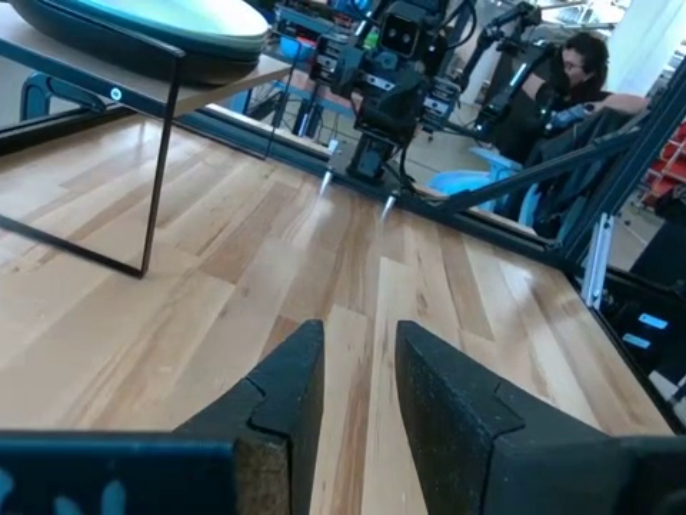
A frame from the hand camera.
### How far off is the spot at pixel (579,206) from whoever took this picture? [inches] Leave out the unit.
29.9

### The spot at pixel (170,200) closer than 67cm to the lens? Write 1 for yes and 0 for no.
1

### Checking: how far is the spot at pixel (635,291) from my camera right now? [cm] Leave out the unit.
80.0

